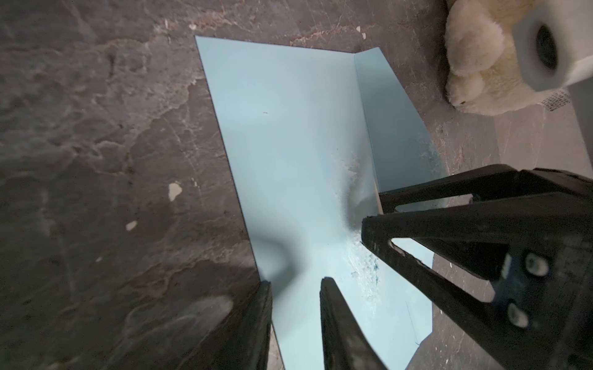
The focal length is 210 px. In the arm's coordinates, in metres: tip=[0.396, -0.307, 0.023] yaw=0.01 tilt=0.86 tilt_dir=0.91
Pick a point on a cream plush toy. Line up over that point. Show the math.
Cream plush toy: at (486, 88)
Spot straight below the gripper: (282, 288)
Error right in the image: about 0.264 m
Error up in the image: about 0.173 m
Image right, in the arm's axes = (cos(yaw), sin(yaw)) = (cos(0.01), sin(0.01)) = (1.000, 0.010)
Image up, in the arm's axes = (-sin(yaw), cos(yaw)) = (-0.010, 1.000)
Move = error right * image right + error up * image up = 0.264 * (1.000, 0.010) + 0.173 * (-0.010, 1.000) = (0.262, 0.176) m
Target = tip + move = (0.396, -0.307) + (0.262, 0.176) = (0.658, -0.131) m
Distance to move = sqrt(0.262^2 + 0.176^2) = 0.316 m
Already lined up (within 0.02 m)? 0.316 >= 0.02, so no
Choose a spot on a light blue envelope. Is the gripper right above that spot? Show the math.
Light blue envelope: at (301, 103)
Spot straight below the gripper: (282, 288)
Error right in the image: about 0.009 m
Error up in the image: about 0.092 m
Image right, in the arm's axes = (cos(yaw), sin(yaw)) = (cos(0.01), sin(0.01)) = (1.000, 0.010)
Image up, in the arm's axes = (-sin(yaw), cos(yaw)) = (-0.010, 1.000)
Move = error right * image right + error up * image up = 0.009 * (1.000, 0.010) + 0.092 * (-0.010, 1.000) = (0.008, 0.092) m
Target = tip + move = (0.396, -0.307) + (0.008, 0.092) = (0.404, -0.215) m
Distance to move = sqrt(0.008^2 + 0.092^2) = 0.092 m
Lined up (within 0.02 m)? 0.092 >= 0.02, so no
